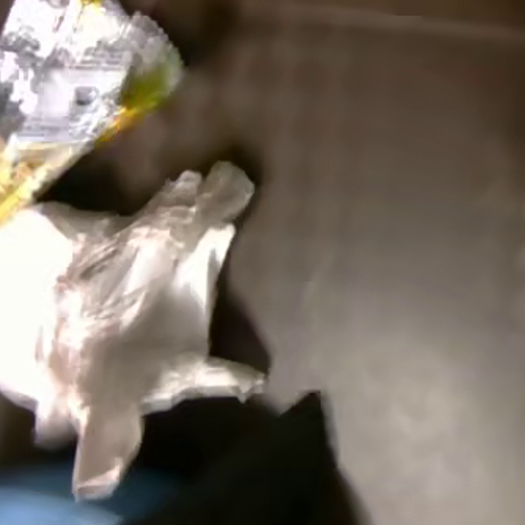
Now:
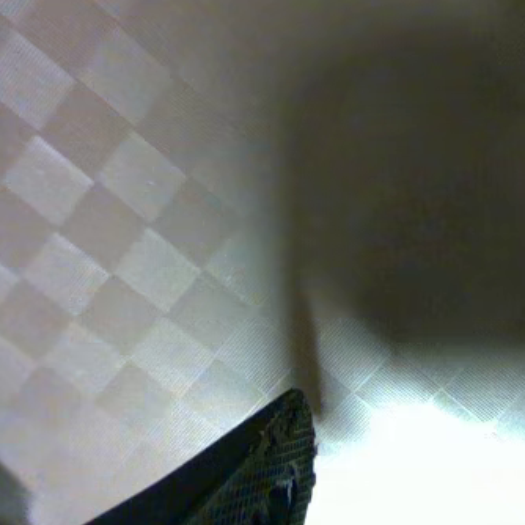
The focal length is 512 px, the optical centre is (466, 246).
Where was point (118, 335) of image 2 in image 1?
[339, 284]
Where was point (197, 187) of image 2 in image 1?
[397, 218]
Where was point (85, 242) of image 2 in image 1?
[335, 235]
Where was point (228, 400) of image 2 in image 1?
[387, 327]
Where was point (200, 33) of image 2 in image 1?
[416, 146]
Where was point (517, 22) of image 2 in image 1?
out of view
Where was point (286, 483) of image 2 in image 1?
on the gripper
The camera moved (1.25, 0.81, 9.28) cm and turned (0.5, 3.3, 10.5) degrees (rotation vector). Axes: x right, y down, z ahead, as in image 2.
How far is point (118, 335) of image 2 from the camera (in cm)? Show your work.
In image 1: (339, 284)
Lens distortion: small
Corrected for the turn = (339, 284) rotated by (-0.5, -3.3, -10.5) degrees = (317, 315)
Parallax in x = 317 - 118 = 199 px
Pixels from centre = 317 - 466 = -149 px
Depth = (focal length × move right - pixels from centre × move ahead) / parallax = (512 × 1.25 - (-149) × 9.28) / 199 = (640 - (-1382.72)) / 199 = 2022.72 / 199 = 10.2 cm
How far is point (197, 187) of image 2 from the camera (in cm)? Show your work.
In image 1: (397, 218)
Lens distortion: small
Corrected for the turn = (397, 218) rotated by (-0.5, -3.3, -10.5) degrees = (363, 238)
Parallax in x = 363 - 197 = 166 px
Pixels from centre = 363 - 466 = -103 px
Depth = (focal length × move right - pixels from centre × move ahead) / parallax = (512 × 1.25 - (-103) × 9.28) / 166 = (640 - (-955.84)) / 166 = 1595.84 / 166 = 9.6 cm
